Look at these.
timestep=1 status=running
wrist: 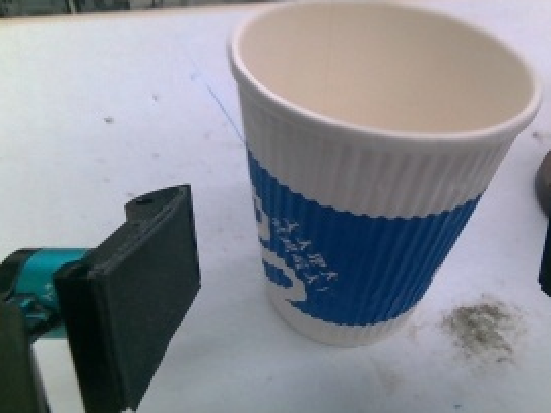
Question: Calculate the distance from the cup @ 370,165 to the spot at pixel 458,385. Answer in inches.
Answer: 3.5in

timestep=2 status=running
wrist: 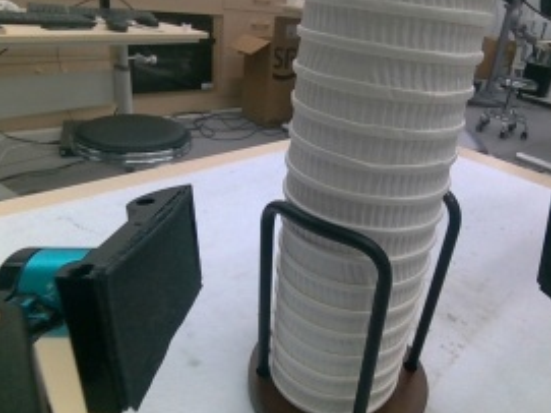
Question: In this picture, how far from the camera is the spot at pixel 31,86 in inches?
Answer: 70.6in

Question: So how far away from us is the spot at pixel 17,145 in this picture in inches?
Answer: 88.0in

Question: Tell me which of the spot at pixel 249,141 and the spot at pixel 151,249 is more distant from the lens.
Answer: the spot at pixel 249,141

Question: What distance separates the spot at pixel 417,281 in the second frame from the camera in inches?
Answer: 8.0in

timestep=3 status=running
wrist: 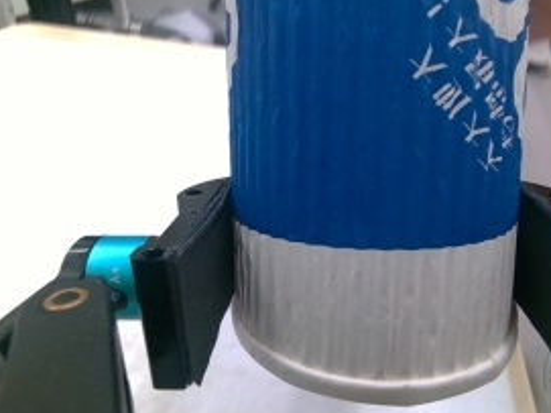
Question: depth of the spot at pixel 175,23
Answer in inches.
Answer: 77.4in

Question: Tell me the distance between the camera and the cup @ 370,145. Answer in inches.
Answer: 2.7in

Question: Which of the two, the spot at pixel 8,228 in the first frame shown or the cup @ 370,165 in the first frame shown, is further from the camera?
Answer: the spot at pixel 8,228 in the first frame shown

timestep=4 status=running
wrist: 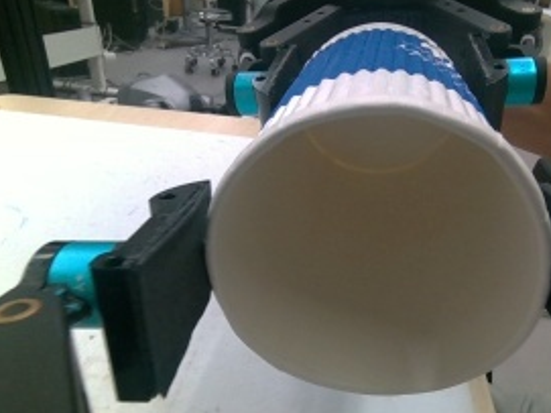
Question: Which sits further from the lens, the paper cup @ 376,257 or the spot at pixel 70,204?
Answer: the spot at pixel 70,204

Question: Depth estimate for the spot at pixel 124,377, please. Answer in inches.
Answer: 3.0in

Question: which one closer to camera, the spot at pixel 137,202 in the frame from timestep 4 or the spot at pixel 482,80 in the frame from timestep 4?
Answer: the spot at pixel 482,80 in the frame from timestep 4

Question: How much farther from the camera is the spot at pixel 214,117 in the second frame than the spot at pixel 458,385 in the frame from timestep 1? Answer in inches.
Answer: 110.9in

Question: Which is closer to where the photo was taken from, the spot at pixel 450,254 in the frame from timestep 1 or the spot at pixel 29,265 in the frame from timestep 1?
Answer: the spot at pixel 29,265 in the frame from timestep 1

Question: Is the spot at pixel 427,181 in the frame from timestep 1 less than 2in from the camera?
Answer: nope

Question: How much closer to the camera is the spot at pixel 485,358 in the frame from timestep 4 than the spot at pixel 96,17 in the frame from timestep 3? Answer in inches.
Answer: 102.1in

